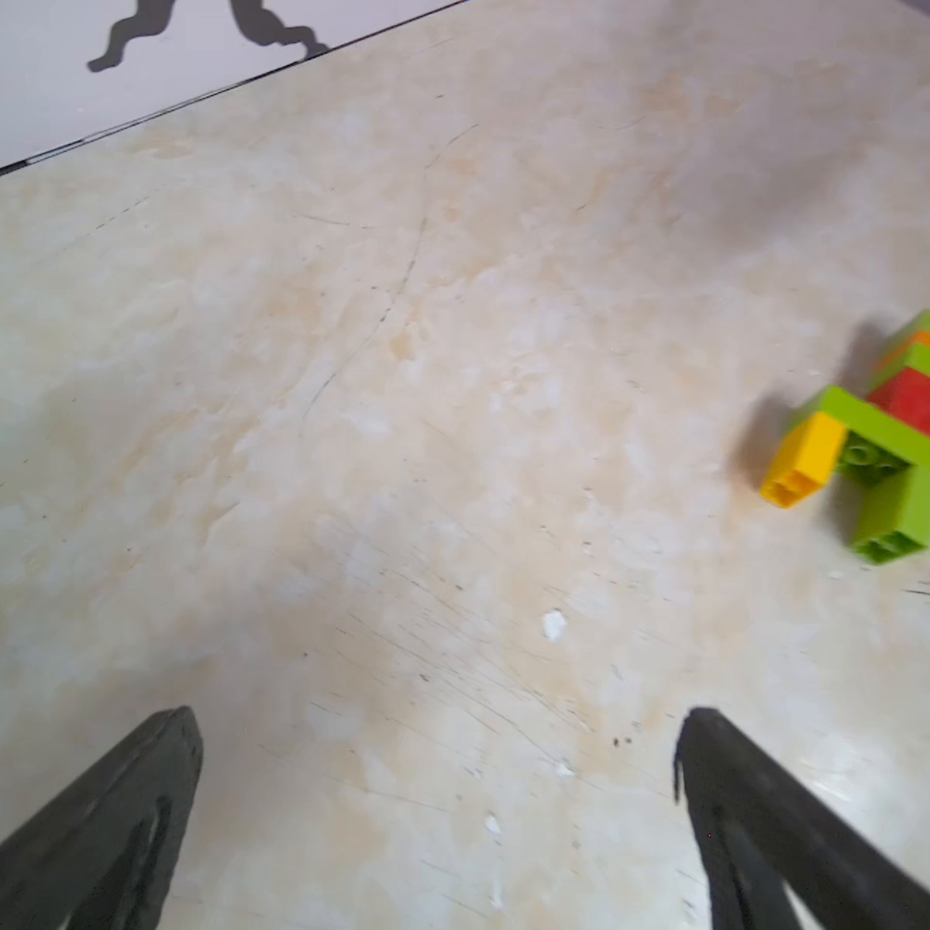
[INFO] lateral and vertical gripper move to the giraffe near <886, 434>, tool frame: 22.6 cm right, 2.2 cm down
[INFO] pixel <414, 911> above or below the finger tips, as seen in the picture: below
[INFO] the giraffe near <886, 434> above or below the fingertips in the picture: above
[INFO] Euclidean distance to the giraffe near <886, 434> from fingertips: 28.2 cm
